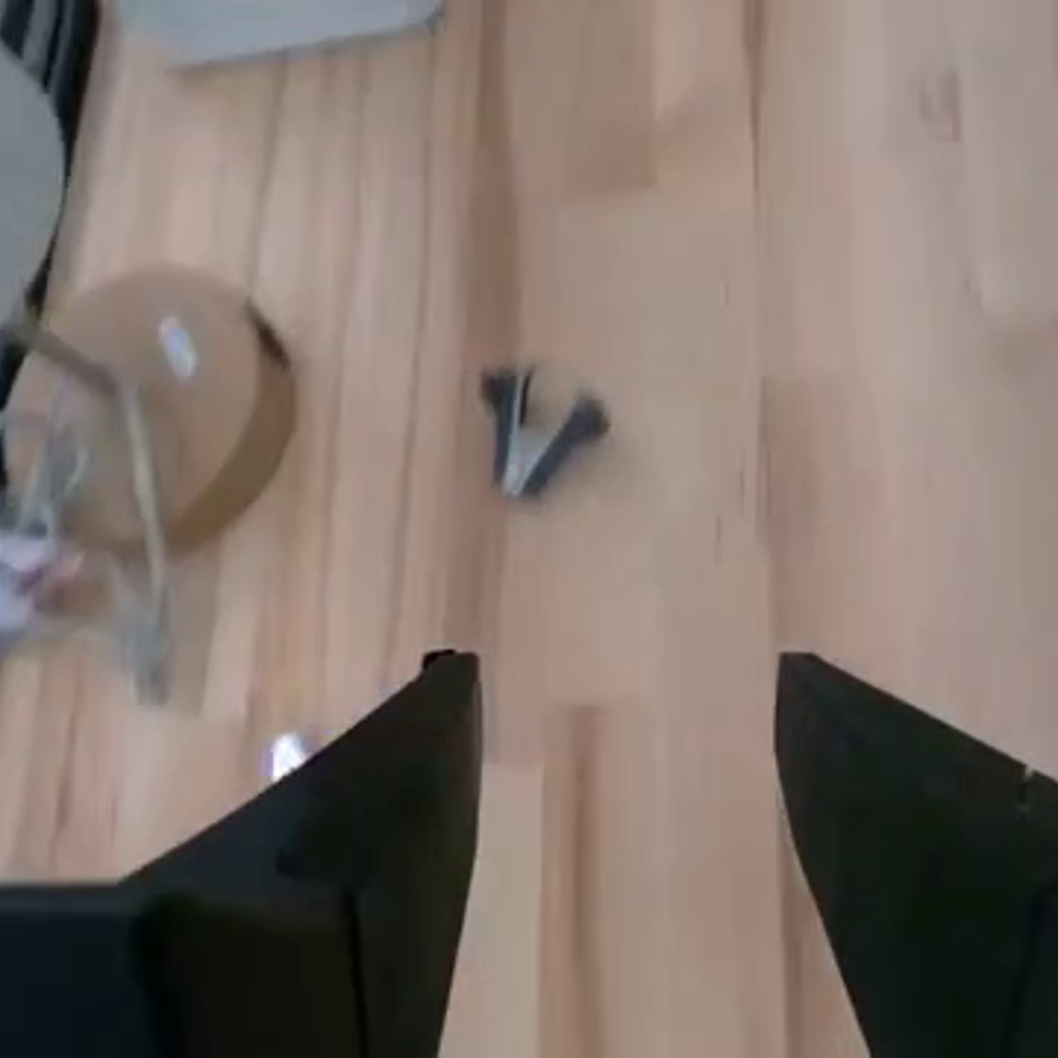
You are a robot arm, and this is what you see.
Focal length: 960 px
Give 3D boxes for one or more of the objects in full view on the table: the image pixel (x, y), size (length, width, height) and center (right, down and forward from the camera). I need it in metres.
black metal clip: [527, 462]; [0.052, 0.050, 0.028]; [0.009, -0.042, 0.417] m

